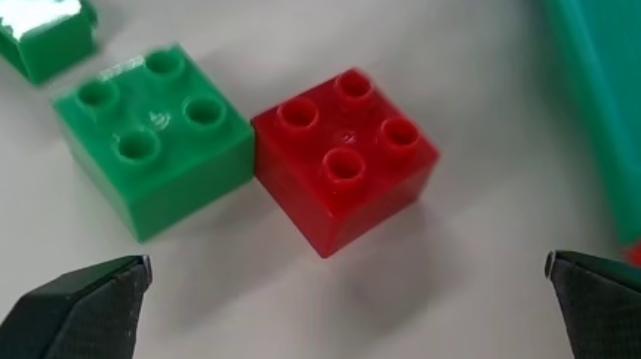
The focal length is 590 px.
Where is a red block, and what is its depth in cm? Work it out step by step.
Pixel: (341, 160)
Edges: (293, 98), (389, 216)
Apparent span = sqrt((389 - 293)**2 + (216 - 98)**2) = 152 px
Physical span ~ 3.6 cm
Distance from the camera = focal length * physical span / apparent span = 590 * 3.6 / 152 = 14.0 cm
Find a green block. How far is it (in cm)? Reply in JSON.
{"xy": [153, 133], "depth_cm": 12.4}
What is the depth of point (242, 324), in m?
0.13
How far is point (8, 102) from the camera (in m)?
0.15
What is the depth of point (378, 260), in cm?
14.2
